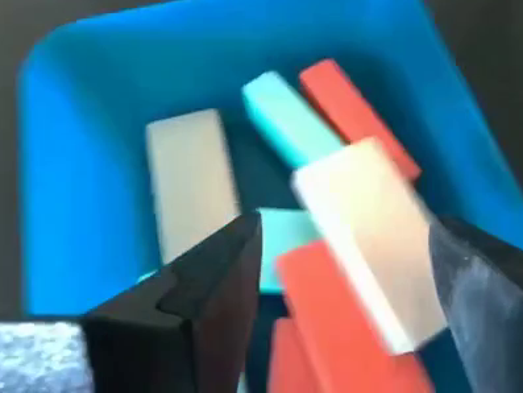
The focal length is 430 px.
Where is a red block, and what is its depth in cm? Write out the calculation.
Pixel: (332, 94)
Edges: (343, 138), (374, 111)
Size in the image = √((374 − 343)² + (138 − 111)²) = 41 px
Physical size ≈ 1.5 cm
Depth = focal length × physical size / size in the image = 430 × 1.5 / 41 = 15.7 cm
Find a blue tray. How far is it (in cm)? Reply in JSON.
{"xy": [140, 65], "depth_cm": 15.1}
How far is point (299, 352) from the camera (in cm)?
12.3
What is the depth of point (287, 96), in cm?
15.3
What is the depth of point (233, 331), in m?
0.080
